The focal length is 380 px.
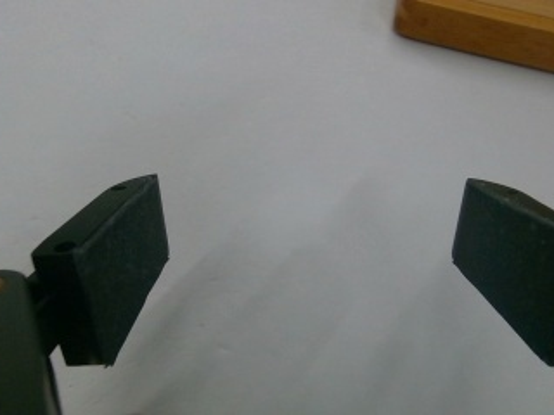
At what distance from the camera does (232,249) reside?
12.9 centimetres

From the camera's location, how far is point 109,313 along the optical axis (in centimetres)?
7.5

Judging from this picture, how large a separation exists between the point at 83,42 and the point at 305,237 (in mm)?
132

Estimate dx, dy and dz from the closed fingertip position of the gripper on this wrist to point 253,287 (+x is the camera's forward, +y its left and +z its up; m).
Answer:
(0.016, 0.015, -0.031)

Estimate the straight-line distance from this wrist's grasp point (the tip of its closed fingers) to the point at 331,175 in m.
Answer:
0.040

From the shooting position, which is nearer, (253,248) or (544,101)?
(253,248)

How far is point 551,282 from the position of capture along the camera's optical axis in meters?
0.071

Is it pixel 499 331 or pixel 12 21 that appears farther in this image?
pixel 12 21

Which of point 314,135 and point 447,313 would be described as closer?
point 447,313

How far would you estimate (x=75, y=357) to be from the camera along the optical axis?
0.073 meters

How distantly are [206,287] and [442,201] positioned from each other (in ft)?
0.304

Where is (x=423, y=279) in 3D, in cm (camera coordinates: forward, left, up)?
(12.8, -5.0, -2.5)

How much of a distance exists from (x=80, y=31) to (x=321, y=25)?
111 mm

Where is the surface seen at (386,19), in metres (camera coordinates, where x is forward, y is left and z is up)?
(0.185, -0.055, 0.094)

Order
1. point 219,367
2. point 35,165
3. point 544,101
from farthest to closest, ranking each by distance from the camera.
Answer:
point 544,101 → point 35,165 → point 219,367

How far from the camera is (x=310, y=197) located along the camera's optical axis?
5.50 inches

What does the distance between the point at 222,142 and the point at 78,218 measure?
7.9 cm

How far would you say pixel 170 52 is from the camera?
16.8cm

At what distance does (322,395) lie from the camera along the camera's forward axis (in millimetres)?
111

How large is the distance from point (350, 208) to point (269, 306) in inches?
1.84

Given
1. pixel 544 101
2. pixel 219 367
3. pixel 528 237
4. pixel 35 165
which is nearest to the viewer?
pixel 528 237

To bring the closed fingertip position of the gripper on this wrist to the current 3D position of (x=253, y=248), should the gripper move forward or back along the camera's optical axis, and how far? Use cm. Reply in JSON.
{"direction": "forward", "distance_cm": 2.2}

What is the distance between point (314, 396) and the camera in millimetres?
111

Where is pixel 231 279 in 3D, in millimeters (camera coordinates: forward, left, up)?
(125, 15, -24)

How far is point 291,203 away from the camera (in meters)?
0.138

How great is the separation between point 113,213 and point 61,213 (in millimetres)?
67

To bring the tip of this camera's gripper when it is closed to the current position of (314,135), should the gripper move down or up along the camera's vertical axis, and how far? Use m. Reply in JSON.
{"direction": "up", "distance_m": 0.025}
